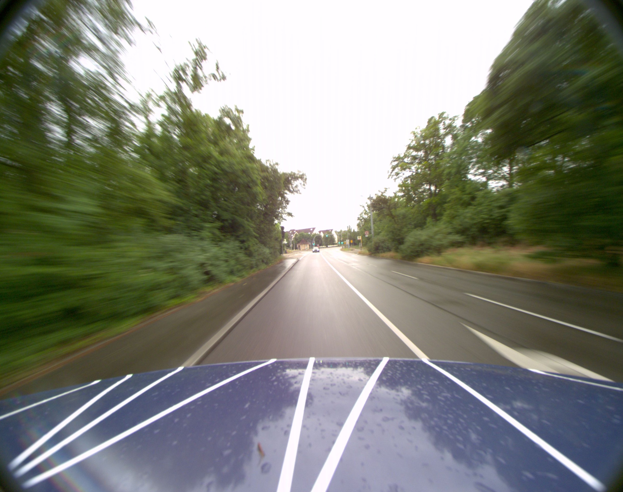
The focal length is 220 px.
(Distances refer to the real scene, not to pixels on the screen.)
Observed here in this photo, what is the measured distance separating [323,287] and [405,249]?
11.6 m

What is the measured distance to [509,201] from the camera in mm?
16435

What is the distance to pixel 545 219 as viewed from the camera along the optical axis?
22.5 ft

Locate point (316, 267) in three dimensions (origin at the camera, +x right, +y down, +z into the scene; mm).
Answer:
(334, 1489, 17241)

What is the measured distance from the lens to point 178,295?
21.0 ft

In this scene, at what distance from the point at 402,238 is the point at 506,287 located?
40.4 feet

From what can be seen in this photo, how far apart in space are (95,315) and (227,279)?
6208mm

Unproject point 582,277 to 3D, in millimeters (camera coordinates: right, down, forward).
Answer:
(8367, 903, 6794)

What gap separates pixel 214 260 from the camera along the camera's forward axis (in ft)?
29.2

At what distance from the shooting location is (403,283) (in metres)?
9.14

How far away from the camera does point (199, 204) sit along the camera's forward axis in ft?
35.8

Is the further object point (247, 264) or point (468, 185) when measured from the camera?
point (468, 185)

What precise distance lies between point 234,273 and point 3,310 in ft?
30.8

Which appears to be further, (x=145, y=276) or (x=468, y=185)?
(x=468, y=185)

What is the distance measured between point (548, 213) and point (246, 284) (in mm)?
11114

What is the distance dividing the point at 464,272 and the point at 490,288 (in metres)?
1.40

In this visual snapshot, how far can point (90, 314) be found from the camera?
407 centimetres

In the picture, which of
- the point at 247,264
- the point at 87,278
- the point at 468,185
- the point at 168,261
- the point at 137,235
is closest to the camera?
the point at 87,278

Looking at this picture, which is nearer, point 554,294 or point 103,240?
point 103,240

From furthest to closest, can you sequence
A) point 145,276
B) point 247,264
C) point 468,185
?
point 468,185
point 247,264
point 145,276

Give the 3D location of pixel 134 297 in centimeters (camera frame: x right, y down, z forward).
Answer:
(-375, 103, 462)

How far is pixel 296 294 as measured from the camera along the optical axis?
7.80 meters

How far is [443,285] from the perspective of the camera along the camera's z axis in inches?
332
